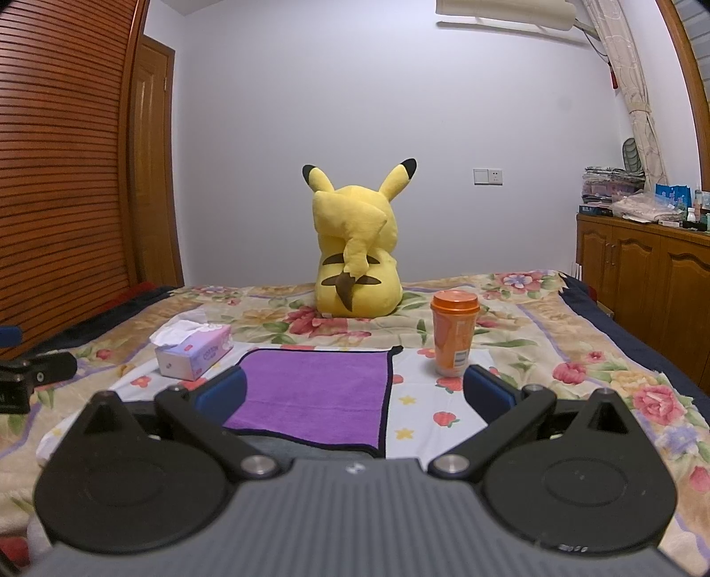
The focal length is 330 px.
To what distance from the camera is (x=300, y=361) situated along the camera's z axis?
0.604 meters

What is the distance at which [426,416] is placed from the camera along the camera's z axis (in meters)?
0.428

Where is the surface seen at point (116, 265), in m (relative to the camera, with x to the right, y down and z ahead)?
(-0.822, -0.088, 0.901)

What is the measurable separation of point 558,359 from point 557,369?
49mm

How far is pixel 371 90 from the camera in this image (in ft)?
5.339

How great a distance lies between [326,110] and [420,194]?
731 millimetres

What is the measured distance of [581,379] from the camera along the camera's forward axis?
48.7 centimetres

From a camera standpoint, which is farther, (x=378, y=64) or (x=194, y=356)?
(x=378, y=64)

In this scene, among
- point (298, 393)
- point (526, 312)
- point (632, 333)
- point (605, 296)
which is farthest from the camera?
point (605, 296)

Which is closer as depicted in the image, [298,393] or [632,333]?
[298,393]

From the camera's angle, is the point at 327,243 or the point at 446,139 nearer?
the point at 327,243

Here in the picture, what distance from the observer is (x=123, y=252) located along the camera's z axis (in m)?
0.934

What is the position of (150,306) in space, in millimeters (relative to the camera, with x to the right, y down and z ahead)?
(-665, 51, 903)

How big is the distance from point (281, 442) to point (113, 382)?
439 mm

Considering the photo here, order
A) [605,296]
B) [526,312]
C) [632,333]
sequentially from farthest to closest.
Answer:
[605,296], [632,333], [526,312]

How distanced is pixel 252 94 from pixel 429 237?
4.578ft

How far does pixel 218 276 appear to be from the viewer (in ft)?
6.687

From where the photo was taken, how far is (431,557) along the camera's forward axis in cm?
3.4

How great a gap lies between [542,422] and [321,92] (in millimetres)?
1993

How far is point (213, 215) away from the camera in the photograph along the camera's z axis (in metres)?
1.928

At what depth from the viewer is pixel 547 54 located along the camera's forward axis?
138.8 cm

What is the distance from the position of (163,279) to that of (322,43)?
1770mm

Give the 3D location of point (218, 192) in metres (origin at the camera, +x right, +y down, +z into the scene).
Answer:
(-0.875, -0.622, 1.883)
